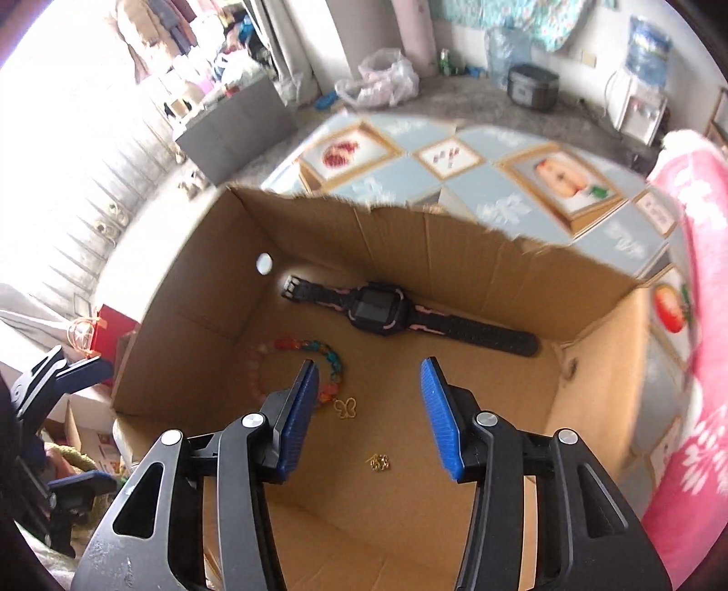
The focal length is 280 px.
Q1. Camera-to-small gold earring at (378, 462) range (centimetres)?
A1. Around 18.8 cm

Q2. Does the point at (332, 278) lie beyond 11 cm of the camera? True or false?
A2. True

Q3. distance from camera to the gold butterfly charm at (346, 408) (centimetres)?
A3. Around 21.2 cm

